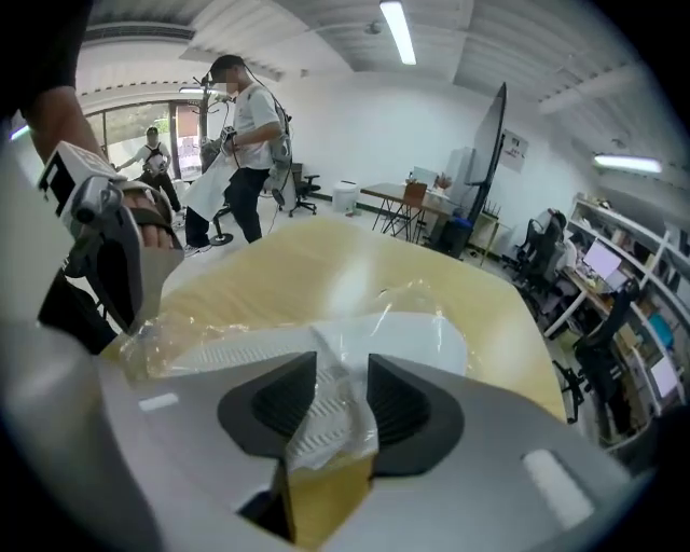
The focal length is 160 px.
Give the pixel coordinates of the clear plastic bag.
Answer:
[162, 329]

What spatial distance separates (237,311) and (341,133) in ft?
11.33

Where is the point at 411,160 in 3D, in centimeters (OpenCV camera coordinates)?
(114.4, -189.0, 230.2)

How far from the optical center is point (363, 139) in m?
2.39

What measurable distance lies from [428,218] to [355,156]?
1.71 meters

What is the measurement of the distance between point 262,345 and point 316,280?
11.5 cm

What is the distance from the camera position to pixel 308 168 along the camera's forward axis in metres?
2.96

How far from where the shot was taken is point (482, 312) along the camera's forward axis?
8.72 inches

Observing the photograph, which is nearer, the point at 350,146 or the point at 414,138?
the point at 414,138

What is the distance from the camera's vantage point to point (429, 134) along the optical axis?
6.451 ft

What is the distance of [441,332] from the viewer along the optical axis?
6.96 inches

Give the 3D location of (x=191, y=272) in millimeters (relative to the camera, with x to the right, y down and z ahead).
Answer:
(-1452, -2, 1223)

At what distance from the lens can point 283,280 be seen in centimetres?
22.2

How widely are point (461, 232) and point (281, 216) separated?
2.41m

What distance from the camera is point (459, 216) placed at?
4.756ft

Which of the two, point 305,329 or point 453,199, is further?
point 453,199

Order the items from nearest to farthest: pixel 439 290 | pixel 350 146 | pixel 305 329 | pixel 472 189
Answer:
pixel 305 329 < pixel 439 290 < pixel 472 189 < pixel 350 146

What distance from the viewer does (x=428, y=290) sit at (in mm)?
247
